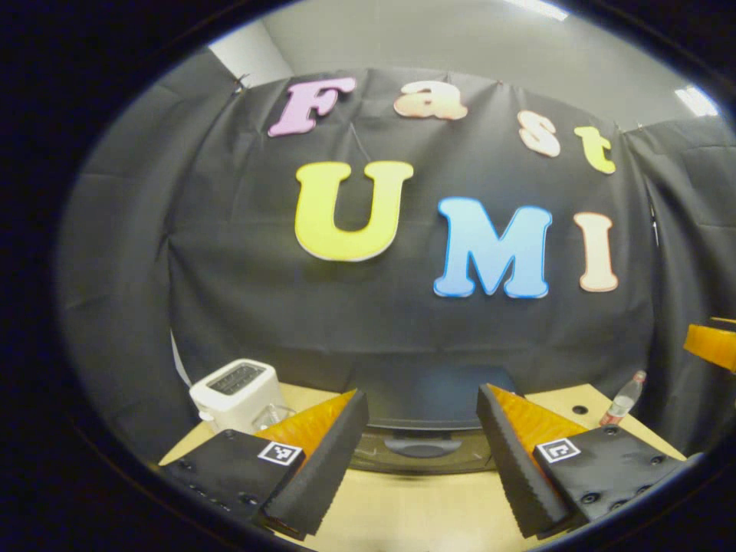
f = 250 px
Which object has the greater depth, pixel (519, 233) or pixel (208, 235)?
pixel (208, 235)
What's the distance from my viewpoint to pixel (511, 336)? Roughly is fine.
0.61 meters
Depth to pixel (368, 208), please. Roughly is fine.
0.68 meters
